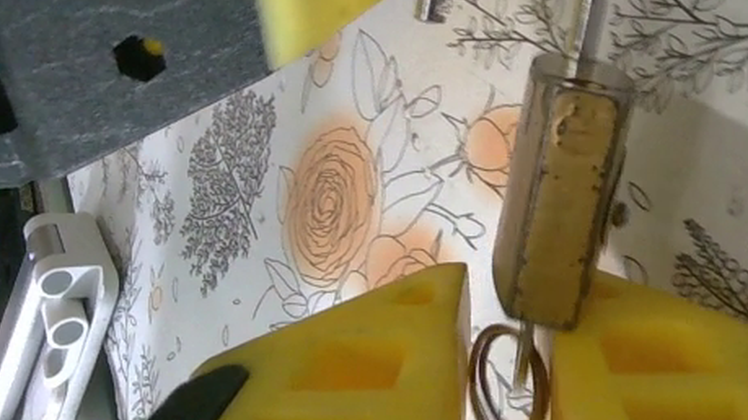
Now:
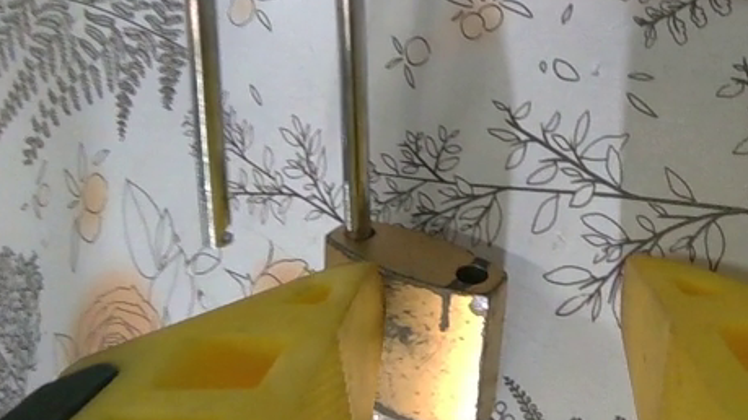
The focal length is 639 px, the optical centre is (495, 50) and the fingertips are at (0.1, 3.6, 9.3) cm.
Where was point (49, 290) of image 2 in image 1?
[280, 128]
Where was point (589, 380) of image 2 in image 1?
out of view
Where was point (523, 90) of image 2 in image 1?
out of view
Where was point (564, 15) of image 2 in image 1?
out of view
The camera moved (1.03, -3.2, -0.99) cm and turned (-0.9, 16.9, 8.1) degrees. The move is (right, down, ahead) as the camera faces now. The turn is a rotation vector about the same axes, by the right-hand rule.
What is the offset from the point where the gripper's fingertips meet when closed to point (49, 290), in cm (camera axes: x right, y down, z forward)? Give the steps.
In image 1: (280, 128)
Lens distortion: small
Corrected for the turn = (280, 128) rotated by (0.9, -16.9, -8.1) degrees = (57, 178)
Shift in y = 178 - 290 = -112 px
Pixels from centre = 178 - 50 = 128 px
Depth = (focal length × move down - pixels from centre × move ahead) / shift = (639 × (-3.2) - 128 × (-0.99)) / (-112) = (-2044.8 - (-126.72)) / (-112) = -1918.08 / (-112) = 17.1 cm
Right of the camera ≈ -12.1 cm
Down from the camera ≈ 6.5 cm
From the fingertips = (right, down, depth) - fingertips = (-12.1, 6.5, 17.1) - (0.1, 3.6, 9.3) = (-12.2, 2.9, 7.8) cm
Between the fingers? no
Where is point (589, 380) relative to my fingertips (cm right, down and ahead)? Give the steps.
In image 1: out of view, so can't triangulate
Depth by eye ≈ 9.7 cm
Right of the camera = (x - centre x) × depth / focal length = (589 - 495) × 9.7 / 639 = 1.4 cm
Down from the camera = (y - centre y) × depth / focal length = (380 - 50) × 9.7 / 639 = 5.0 cm
From the fingertips = (right, down, depth) - fingertips = (1.4, 5.0, 9.7) - (0.1, 3.6, 9.3) = (1.3, 1.4, 0.4) cm
Between the fingers? maybe
